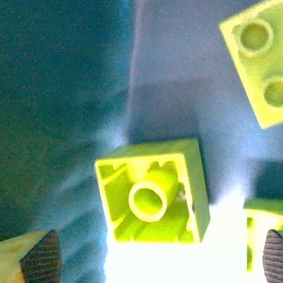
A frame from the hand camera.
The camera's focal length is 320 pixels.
Operator: How far are the gripper fingertips from the lime bricks at (152, 202)?
Robot: 0.8 inches
